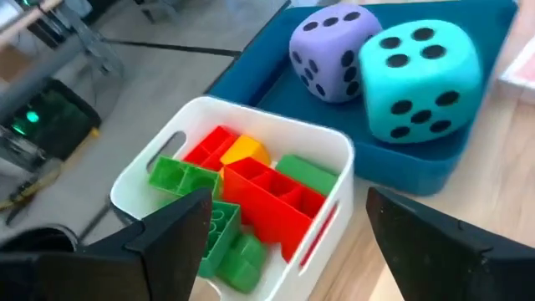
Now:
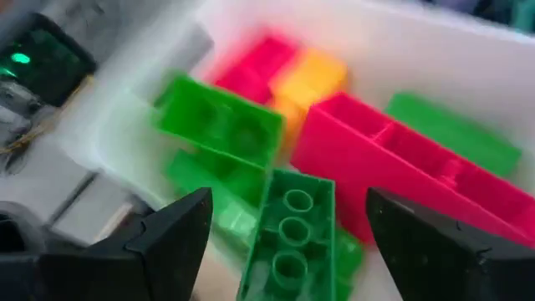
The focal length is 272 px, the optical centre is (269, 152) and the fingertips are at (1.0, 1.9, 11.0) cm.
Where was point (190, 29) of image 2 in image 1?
[172, 127]
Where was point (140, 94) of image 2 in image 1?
[143, 166]
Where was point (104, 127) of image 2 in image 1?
[122, 184]
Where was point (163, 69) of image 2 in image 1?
[157, 151]
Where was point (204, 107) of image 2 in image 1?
[178, 174]
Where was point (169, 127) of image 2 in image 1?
[159, 186]
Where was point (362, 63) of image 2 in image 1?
[268, 143]
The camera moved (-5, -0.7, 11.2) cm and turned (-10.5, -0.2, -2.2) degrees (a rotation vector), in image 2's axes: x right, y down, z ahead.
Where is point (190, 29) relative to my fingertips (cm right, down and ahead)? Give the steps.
Match in image 1: (172, 127)
Lens distortion: small
Corrected for the turn = (172, 127) rotated by (10.5, 0.2, 2.2) degrees = (172, 71)
Parallax in y = 71 - 29 = 42 px
Pixels from centre = 71 - 152 = -81 px
Depth = (focal length * move down - pixels from centre * move ahead) / parallax = (272 * (-0.7) - (-81) * 11.2) / 42 = (-190.4 - (-907.2)) / 42 = 716.8 / 42 = 17.1 cm
Right of the camera = (x - centre x) * depth / focal length = (190 - 269) * 17.1 / 272 = -5.0 cm
Down from the camera = (y - centre y) * depth / focal length = (29 - 152) * 17.1 / 272 = -7.7 cm
From the fingertips = (right, down, depth) - fingertips = (-5.0, -7.7, 17.1) - (1.0, 1.9, 11.0) = (-6.0, -9.6, 6.1) cm
Would the fingertips close on that exact spot? no
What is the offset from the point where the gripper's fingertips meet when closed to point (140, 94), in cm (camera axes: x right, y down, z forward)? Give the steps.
Match in image 1: (143, 166)
Lens distortion: small
Corrected for the turn = (143, 166) rotated by (10.5, 0.2, 2.2) degrees = (144, 111)
Parallax in y = 111 - 94 = 17 px
Pixels from centre = 111 - 152 = -41 px
Depth = (focal length * move down - pixels from centre * move ahead) / parallax = (272 * (-0.7) - (-41) * 11.2) / 17 = (-190.4 - (-459.2)) / 17 = 268.8 / 17 = 15.8 cm
Right of the camera = (x - centre x) * depth / focal length = (140 - 269) * 15.8 / 272 = -7.5 cm
Down from the camera = (y - centre y) * depth / focal length = (94 - 152) * 15.8 / 272 = -3.4 cm
From the fingertips = (right, down, depth) - fingertips = (-7.5, -3.4, 15.8) - (1.0, 1.9, 11.0) = (-8.5, -5.3, 4.8) cm
Would the fingertips close on that exact spot? no
